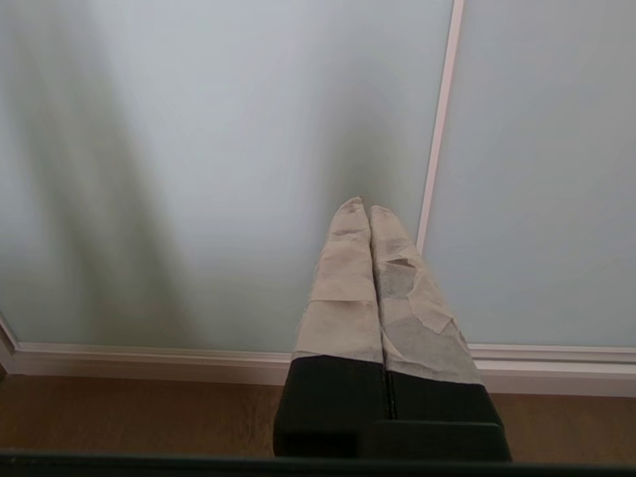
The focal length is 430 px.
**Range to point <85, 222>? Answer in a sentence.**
Point <85, 222> is at a depth of 72.9 centimetres.

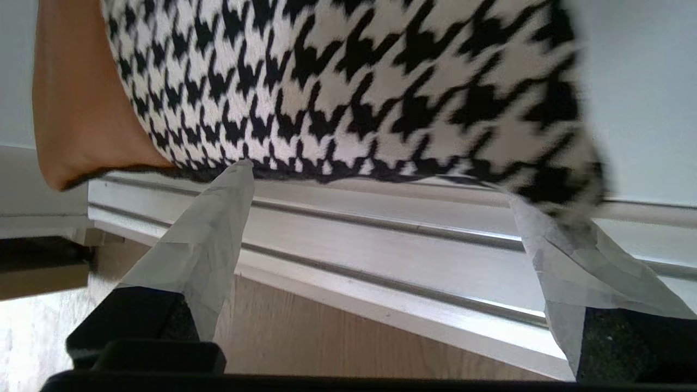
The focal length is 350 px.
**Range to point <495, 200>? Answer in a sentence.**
Point <495, 200> is at a depth of 21.8 centimetres.

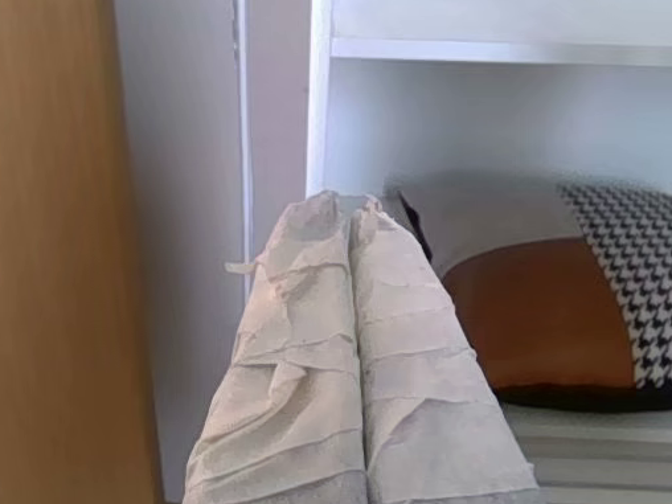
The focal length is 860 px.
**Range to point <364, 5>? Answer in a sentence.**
Point <364, 5> is at a depth of 82.3 centimetres.

